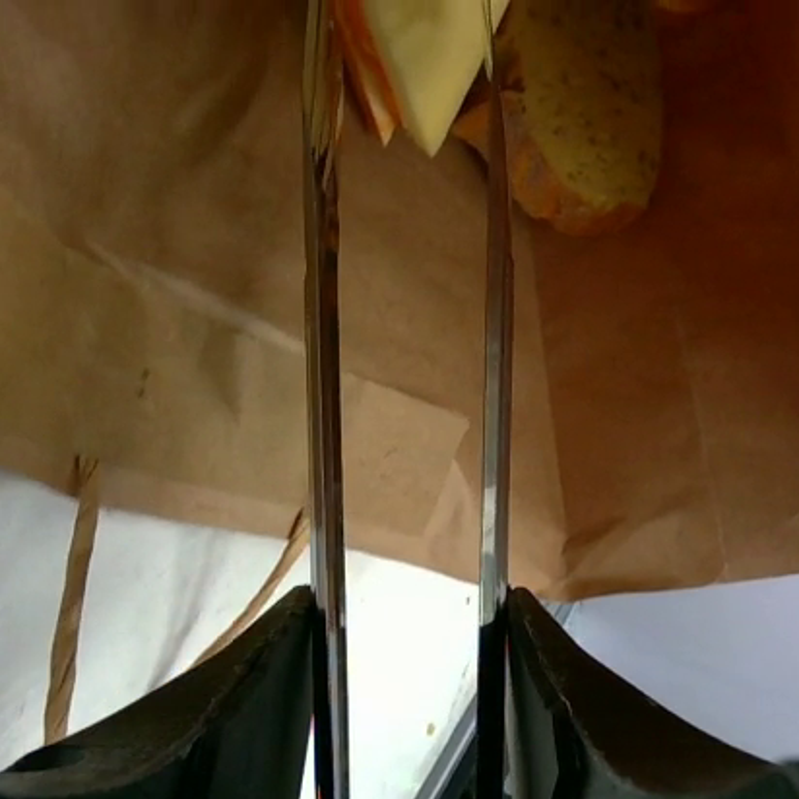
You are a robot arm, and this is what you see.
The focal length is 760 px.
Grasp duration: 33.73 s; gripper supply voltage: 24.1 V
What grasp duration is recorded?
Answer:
33.73 s
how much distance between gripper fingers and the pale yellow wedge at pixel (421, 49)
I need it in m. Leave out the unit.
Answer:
0.157
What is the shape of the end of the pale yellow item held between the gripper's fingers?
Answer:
Tapered to a point
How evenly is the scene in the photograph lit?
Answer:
The lighting is uneven, with a bright area towards the bottom and darker areas towards the top.
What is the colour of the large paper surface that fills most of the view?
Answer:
Brown
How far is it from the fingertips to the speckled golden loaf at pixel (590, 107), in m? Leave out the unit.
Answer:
0.231
